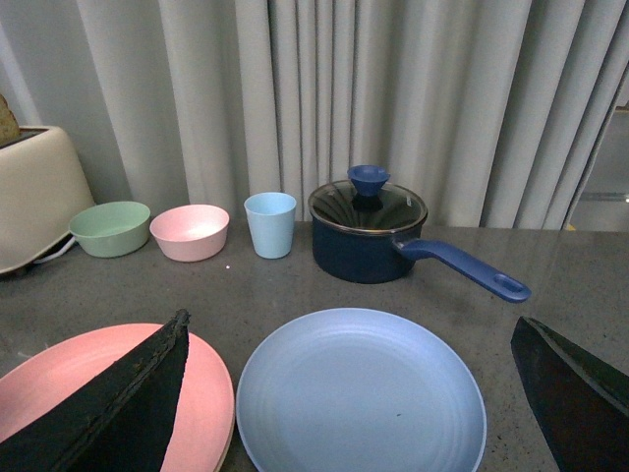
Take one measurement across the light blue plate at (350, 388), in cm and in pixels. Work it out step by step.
True size ≈ 22.0 cm
Edge pixels: (238, 389), (479, 389)
Size in pixels = 479 - 238 = 241 px
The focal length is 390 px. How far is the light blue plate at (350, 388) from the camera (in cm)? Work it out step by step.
Depth = focal length · true size / size in pixels = 390 · 22.0 / 241 = 35.6 cm
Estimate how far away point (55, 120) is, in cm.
62.8
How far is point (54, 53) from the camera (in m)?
0.59
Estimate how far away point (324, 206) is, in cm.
55.6
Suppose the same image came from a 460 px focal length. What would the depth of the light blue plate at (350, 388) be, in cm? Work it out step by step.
Depth = focal length · true size / size in pixels = 460 · 22.0 / 241 = 42.0 cm
